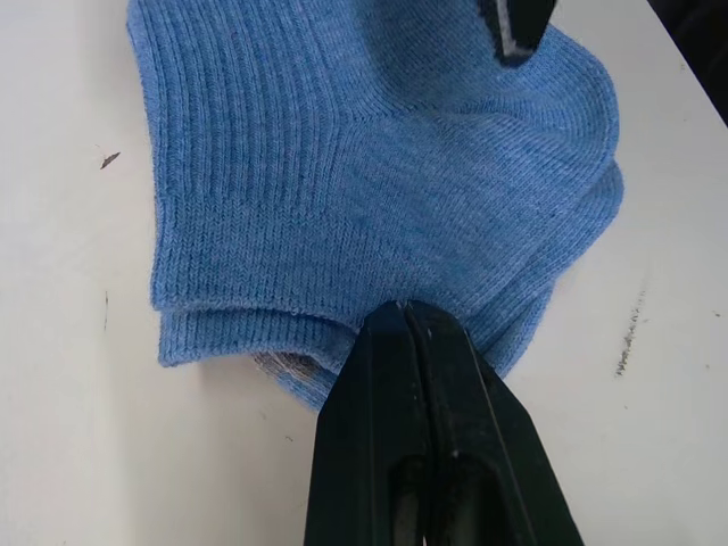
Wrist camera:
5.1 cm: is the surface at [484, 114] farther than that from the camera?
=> Yep.
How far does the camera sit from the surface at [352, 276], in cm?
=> About 9.4 cm.
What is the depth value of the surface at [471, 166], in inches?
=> About 3.8 in.
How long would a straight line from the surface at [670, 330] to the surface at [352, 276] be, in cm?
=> About 6.8 cm.
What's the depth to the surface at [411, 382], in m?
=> About 0.065 m.
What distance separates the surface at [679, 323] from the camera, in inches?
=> About 3.7 in.
